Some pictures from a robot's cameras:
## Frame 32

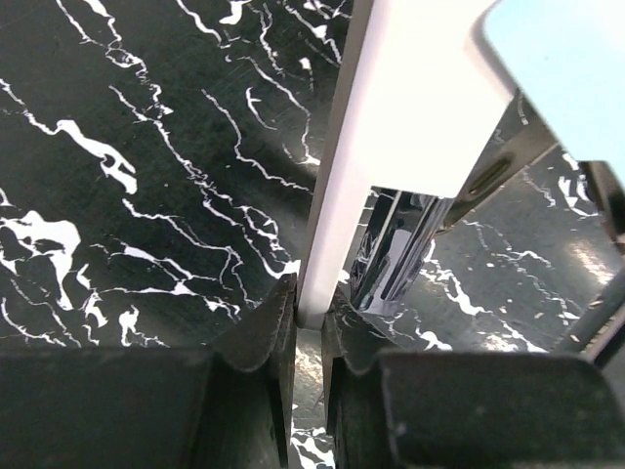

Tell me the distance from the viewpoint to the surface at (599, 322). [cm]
27.7 cm
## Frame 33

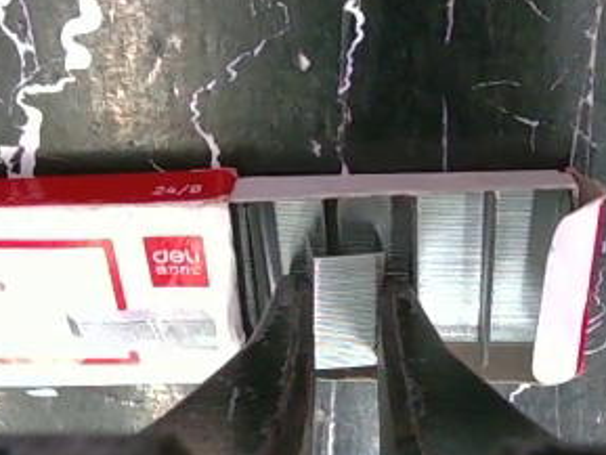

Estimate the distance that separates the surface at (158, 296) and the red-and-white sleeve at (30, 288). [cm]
2.2 cm
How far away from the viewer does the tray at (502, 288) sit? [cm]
14.4 cm
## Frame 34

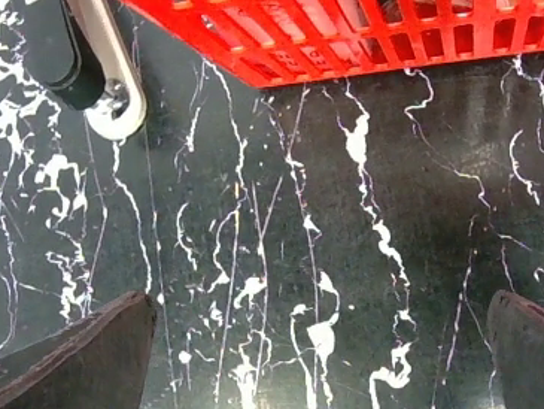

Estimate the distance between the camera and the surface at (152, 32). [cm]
37.8 cm
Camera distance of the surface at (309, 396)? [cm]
30.5 cm
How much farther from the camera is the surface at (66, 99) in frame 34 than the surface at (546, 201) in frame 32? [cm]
6.9 cm
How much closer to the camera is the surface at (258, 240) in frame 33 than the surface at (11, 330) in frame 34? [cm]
22.5 cm
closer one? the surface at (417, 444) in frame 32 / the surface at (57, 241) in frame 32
The surface at (417, 444) in frame 32
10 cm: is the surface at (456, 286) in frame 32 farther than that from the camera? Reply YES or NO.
YES
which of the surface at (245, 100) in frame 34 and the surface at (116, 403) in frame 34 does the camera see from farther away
The surface at (245, 100) in frame 34
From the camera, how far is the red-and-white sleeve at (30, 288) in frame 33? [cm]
14.6 cm
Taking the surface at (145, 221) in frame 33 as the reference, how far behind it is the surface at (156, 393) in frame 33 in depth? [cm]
3.5 cm
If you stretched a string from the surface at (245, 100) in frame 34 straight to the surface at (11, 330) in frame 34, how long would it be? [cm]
20.0 cm
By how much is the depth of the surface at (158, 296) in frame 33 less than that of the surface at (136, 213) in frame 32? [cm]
6.9 cm
